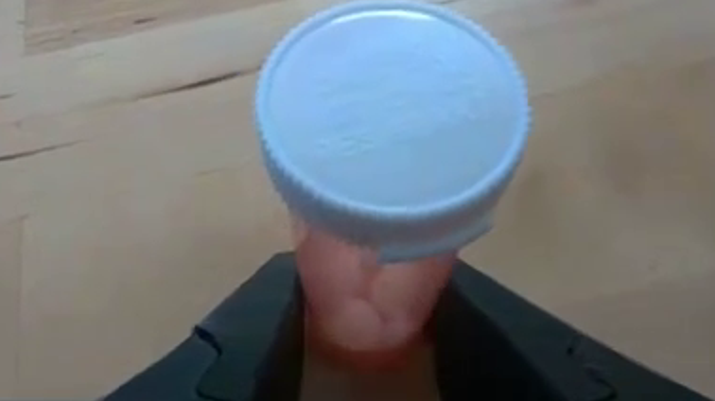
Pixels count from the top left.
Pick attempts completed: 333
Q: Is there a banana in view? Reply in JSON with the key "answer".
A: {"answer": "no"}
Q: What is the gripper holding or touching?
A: The gripper's dark fingers are around an orange-pink bottle with a white cap.
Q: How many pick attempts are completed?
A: 333 pick attempts have been completed.
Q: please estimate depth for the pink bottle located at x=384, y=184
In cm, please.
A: 5.4 centimetres
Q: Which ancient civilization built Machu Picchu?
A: Machu Picchu was built by the Inca.
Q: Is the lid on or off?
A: On
